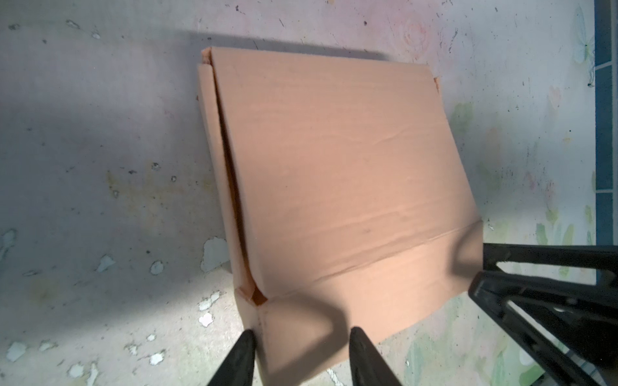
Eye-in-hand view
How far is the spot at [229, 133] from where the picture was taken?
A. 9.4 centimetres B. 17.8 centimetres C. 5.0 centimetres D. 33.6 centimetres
A.
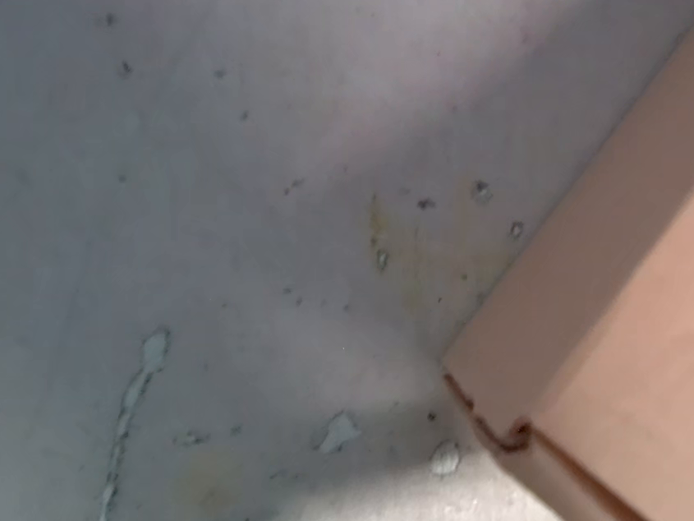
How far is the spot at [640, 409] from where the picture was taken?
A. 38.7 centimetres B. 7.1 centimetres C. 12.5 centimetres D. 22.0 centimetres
B.
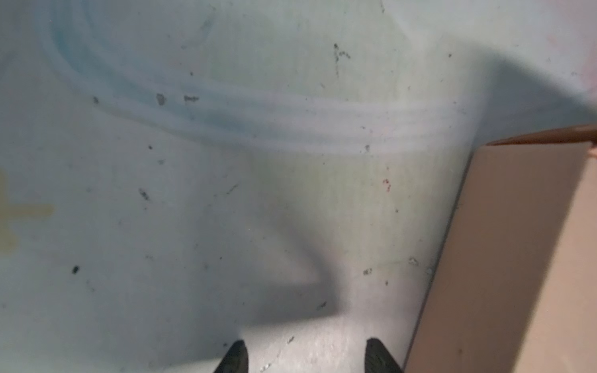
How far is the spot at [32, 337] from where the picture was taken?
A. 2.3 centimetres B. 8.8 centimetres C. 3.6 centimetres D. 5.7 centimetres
B.
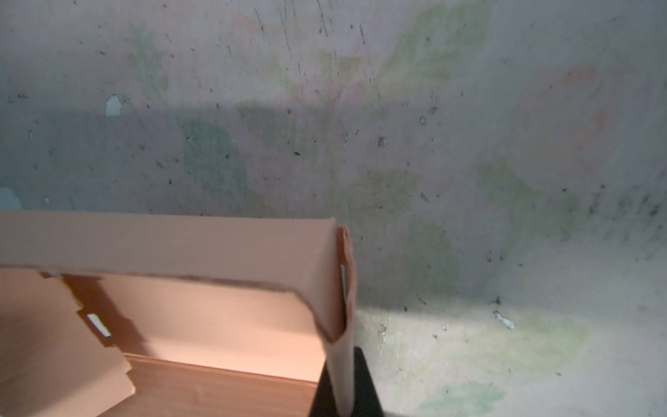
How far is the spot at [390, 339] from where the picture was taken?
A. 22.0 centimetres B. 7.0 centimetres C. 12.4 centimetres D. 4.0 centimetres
C.
